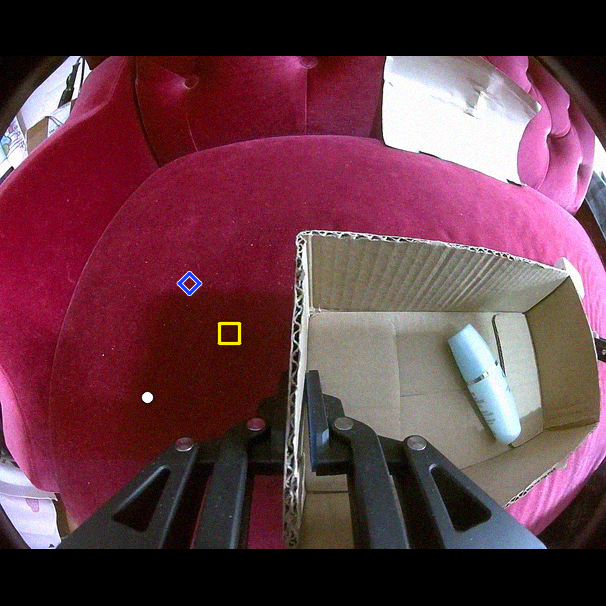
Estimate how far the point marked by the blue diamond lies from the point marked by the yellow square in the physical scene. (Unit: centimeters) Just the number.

5.9

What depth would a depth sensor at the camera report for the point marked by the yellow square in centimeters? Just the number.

15.4

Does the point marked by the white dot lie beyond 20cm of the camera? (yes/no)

No.

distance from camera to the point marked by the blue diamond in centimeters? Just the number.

17.2

